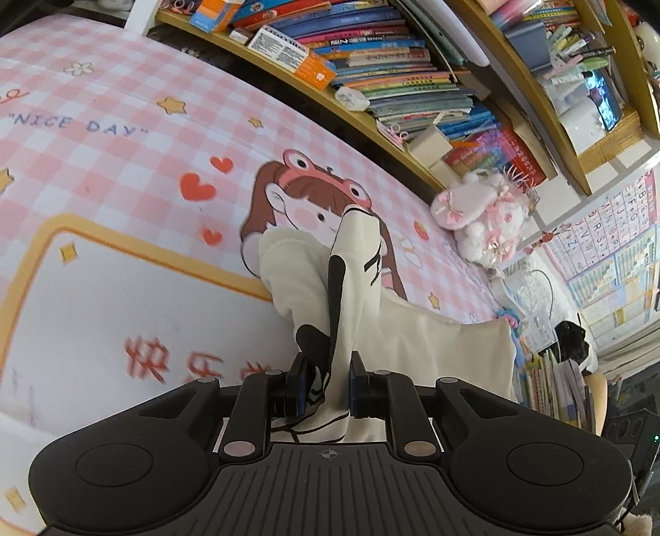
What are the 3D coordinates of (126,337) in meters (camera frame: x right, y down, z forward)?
(-0.121, 0.031, 0.151)

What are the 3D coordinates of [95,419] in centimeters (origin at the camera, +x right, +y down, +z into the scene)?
(-12.6, 7.3, 11.7)

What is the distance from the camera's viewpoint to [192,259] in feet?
0.674

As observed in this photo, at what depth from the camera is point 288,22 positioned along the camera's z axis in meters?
0.365

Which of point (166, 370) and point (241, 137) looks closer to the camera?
point (166, 370)

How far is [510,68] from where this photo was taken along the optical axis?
0.385 metres

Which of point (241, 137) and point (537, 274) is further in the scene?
point (537, 274)

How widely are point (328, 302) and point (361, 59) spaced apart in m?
0.501

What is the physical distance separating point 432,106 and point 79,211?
0.577 m

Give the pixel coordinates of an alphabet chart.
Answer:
(610, 248)

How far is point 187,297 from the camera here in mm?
190

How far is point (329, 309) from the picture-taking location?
141 mm

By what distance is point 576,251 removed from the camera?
3.682 ft

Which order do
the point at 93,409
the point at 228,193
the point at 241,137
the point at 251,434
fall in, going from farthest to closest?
the point at 241,137, the point at 228,193, the point at 93,409, the point at 251,434

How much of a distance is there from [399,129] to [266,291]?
45.7 centimetres

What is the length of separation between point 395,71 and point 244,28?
27.3 centimetres

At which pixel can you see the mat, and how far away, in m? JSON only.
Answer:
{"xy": [103, 289], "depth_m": 0.153}

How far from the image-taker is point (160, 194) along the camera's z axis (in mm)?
210

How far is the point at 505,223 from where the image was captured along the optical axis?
0.516m
